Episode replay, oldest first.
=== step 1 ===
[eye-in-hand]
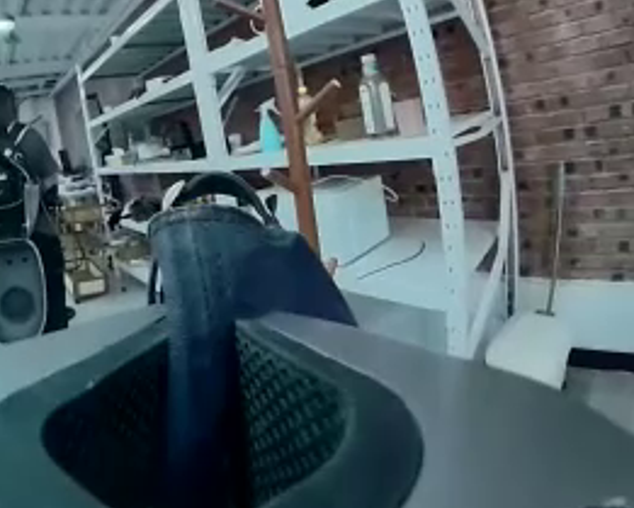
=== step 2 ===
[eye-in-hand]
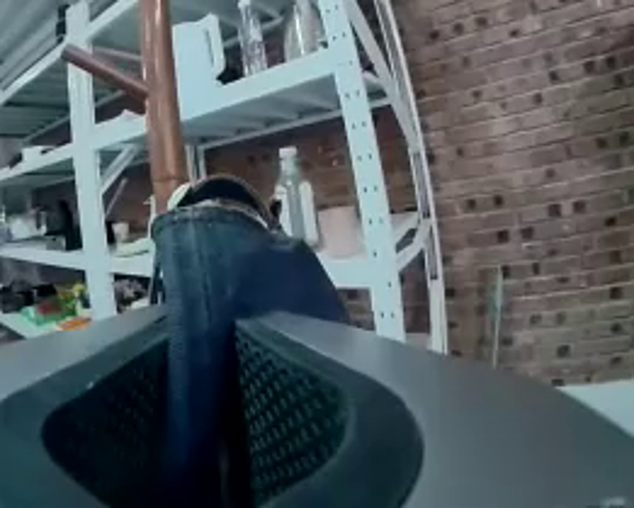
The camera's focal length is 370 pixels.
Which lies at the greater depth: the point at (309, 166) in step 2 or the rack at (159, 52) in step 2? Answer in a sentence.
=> Depth comparison of the point at (309, 166) in step 2 and the rack at (159, 52) in step 2: the farther is the point at (309, 166) in step 2.
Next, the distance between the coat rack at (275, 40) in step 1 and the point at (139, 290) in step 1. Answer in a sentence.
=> In the real scene, the coat rack at (275, 40) in step 1 and the point at (139, 290) in step 1 are separated by 266 centimeters, point to point.
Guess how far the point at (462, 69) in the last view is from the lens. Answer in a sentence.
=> The distance from the camera to the point at (462, 69) in the last view comes out to 113 centimeters.
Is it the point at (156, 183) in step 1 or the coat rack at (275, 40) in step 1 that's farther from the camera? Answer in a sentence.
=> Of the point at (156, 183) in step 1 and the coat rack at (275, 40) in step 1, the more remote from the camera is the point at (156, 183) in step 1.
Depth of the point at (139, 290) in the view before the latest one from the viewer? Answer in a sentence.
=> The scene depth at the point at (139, 290) in the view before the latest one is 273 centimeters.
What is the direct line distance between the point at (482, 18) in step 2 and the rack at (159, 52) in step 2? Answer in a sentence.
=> The distance separating the point at (482, 18) in step 2 and the rack at (159, 52) in step 2 is roughly 120 centimeters.
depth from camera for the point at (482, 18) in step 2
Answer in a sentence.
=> Looking through the camera, the point at (482, 18) in step 2 is about 106 centimeters away.
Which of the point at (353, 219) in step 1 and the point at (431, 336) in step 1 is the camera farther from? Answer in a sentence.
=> When the point at (353, 219) in step 1 and the point at (431, 336) in step 1 are compared by camera distance, the farther is the point at (431, 336) in step 1.
